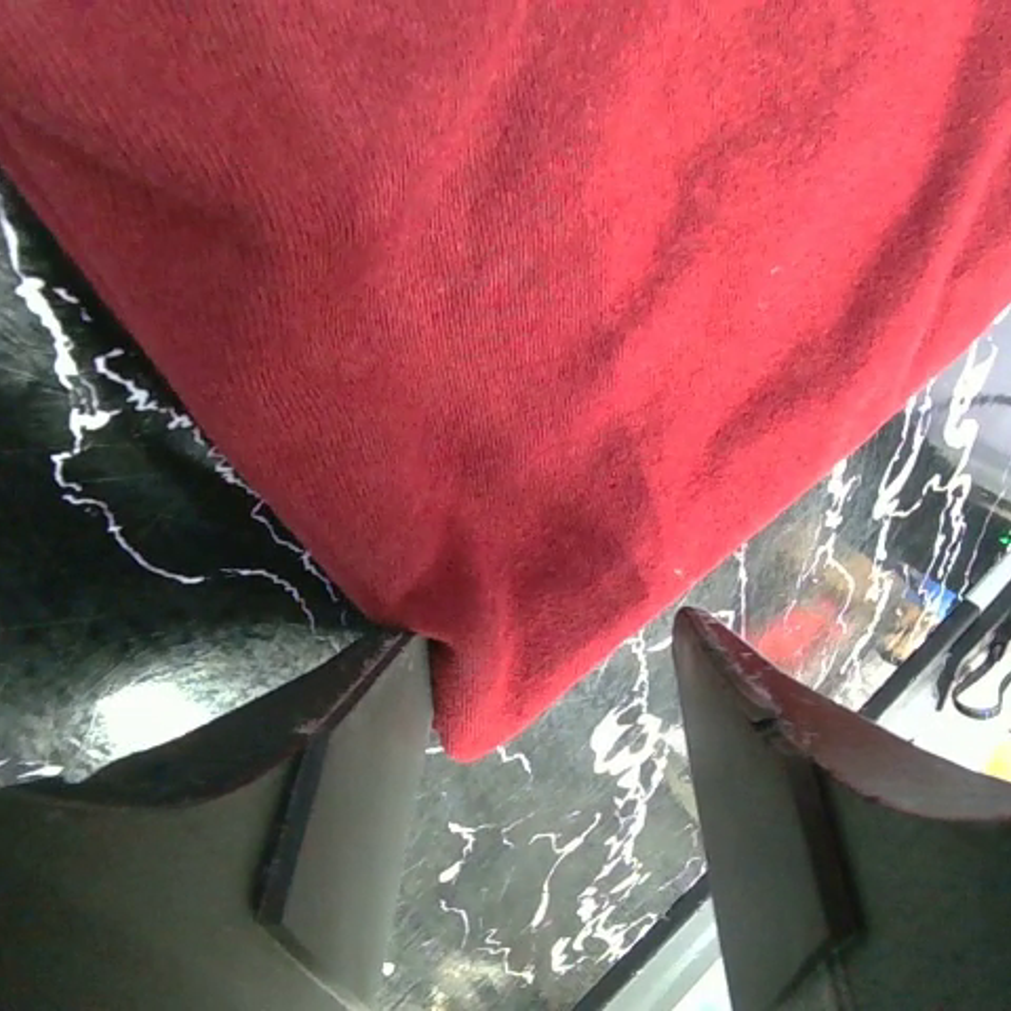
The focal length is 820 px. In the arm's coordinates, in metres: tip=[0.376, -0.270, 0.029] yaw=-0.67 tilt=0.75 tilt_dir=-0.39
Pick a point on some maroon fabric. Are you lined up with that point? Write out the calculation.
Maroon fabric: at (529, 289)
Where the gripper would land if lowered straight down: (541, 613)
Offset right in the picture: about 0.007 m
Offset up in the picture: about 0.058 m
Picture right, in the arm's axes = (cos(yaw), sin(yaw)) = (cos(-0.67), sin(-0.67)) = (0.784, -0.621)
Picture up, in the arm's axes = (-sin(yaw), cos(yaw)) = (0.621, 0.784)
Move = offset right * picture right + offset up * picture up = 0.007 * (0.784, -0.621) + 0.058 * (0.621, 0.784) = (0.042, 0.041) m
Goal = tip + move = (0.376, -0.270) + (0.042, 0.041) = (0.418, -0.229) m
Distance to move = sqrt(0.042^2 + 0.041^2) = 0.059 m
Lined up (within 0.02 m)? 0.059 >= 0.02, so no
